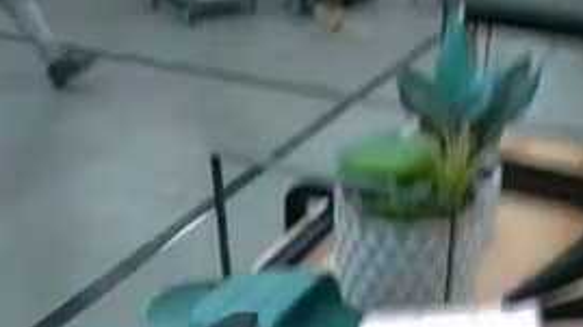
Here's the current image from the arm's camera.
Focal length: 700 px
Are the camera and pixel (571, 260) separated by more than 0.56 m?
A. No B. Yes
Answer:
A
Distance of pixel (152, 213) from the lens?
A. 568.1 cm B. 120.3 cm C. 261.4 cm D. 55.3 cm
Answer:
C
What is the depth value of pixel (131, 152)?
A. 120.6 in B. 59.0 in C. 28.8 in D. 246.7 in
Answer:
A
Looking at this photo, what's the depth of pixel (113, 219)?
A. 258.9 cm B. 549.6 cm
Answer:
A
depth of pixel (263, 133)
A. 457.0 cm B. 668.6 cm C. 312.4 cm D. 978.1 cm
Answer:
C
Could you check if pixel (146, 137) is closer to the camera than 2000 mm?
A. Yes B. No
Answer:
B
